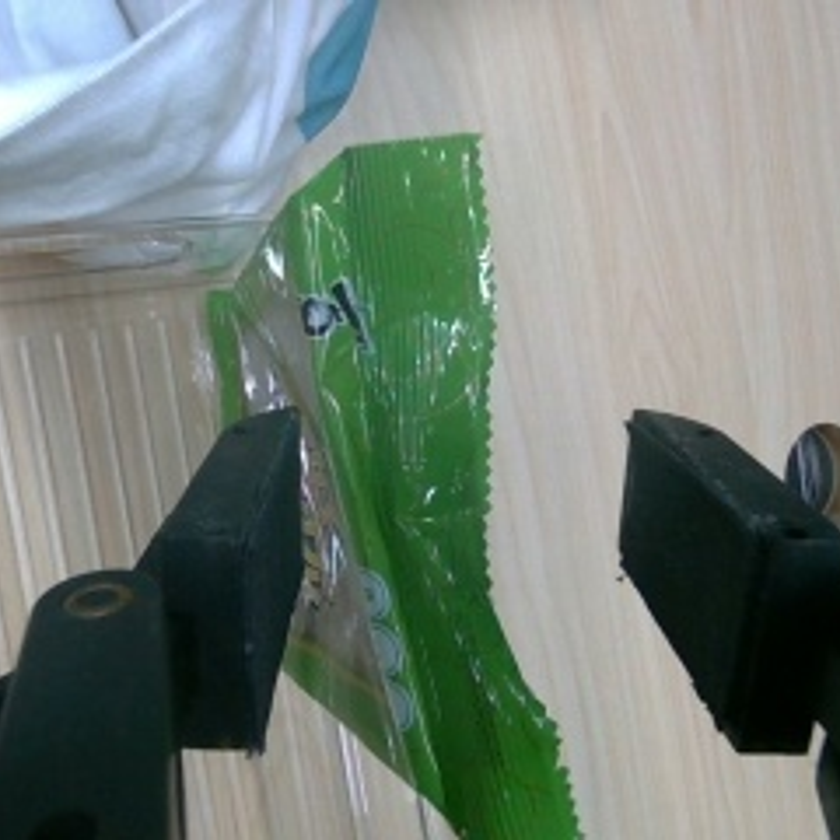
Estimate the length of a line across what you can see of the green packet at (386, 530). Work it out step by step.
True size ≈ 10.5 cm
Edge pixels: (333, 161), (425, 795)
Size in the image = √((425 − 333)² + (795 − 161)²) = 641 px
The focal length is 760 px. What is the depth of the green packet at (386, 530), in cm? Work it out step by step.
Distance from the camera = focal length × true size ÷ size in the image = 760 × 10.5 ÷ 641 = 12.4 cm
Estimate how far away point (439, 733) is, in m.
0.122
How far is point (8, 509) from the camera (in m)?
0.230
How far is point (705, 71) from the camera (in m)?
0.318
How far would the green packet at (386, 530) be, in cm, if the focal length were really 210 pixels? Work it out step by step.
Distance from the camera = focal length × true size ÷ size in the image = 210 × 10.5 ÷ 641 = 3.4 cm
